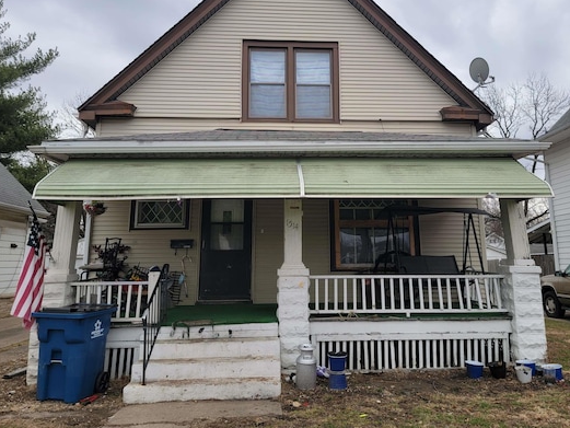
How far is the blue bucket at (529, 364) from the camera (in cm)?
540.2
